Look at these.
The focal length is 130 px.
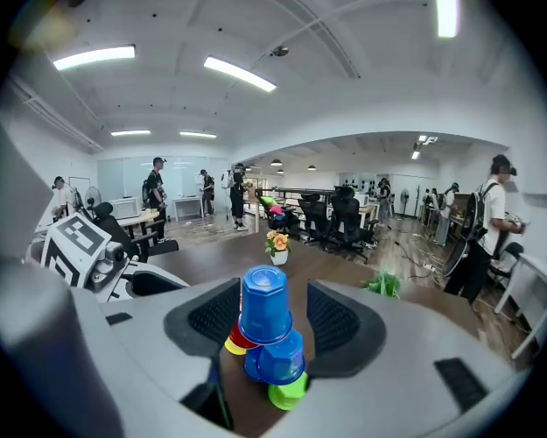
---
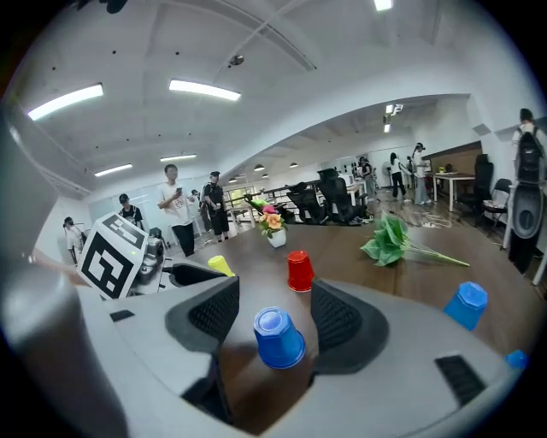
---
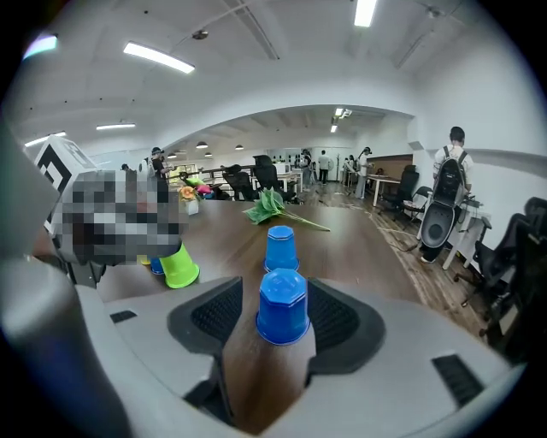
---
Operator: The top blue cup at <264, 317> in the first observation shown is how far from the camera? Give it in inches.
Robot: Depth: 3.1 inches.
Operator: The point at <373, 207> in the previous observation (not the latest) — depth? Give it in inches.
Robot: I'd estimate 119.6 inches.
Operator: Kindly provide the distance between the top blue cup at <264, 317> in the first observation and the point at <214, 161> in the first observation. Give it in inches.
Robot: It's about 229.1 inches.
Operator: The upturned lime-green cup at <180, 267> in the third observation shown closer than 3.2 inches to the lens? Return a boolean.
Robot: False
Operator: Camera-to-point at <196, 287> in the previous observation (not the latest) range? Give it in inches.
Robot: Around 2.5 inches.
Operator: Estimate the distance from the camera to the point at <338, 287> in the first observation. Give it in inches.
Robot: 2.9 inches from the camera.
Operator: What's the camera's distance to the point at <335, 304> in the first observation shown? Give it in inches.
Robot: Approximately 2.5 inches.
